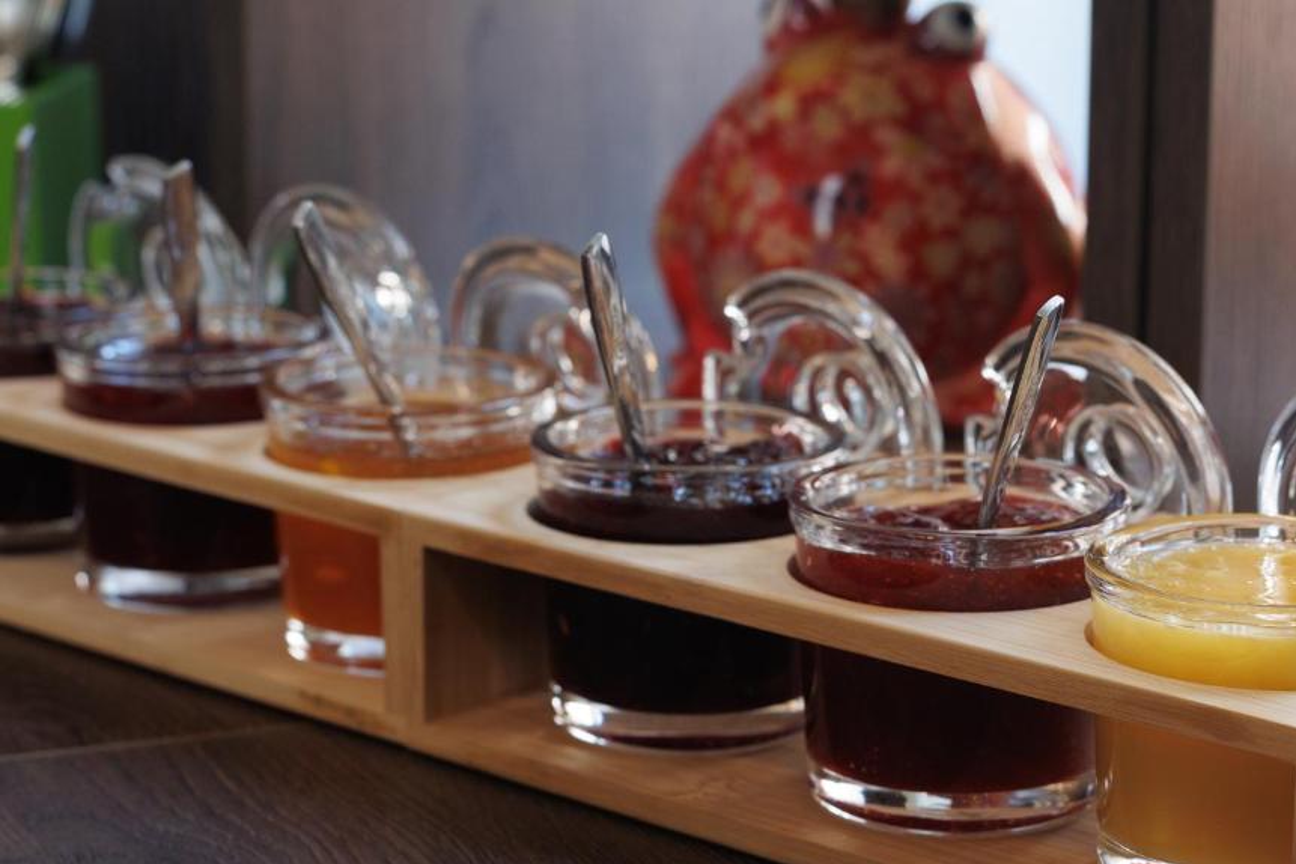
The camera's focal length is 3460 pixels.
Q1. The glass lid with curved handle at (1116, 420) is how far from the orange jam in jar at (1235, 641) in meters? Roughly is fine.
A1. 0.13 meters.

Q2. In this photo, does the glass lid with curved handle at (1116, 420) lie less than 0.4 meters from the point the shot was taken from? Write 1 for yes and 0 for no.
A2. 0

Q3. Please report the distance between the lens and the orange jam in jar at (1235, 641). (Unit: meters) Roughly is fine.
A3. 0.75 meters.

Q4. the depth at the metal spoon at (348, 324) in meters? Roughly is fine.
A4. 0.92 meters.

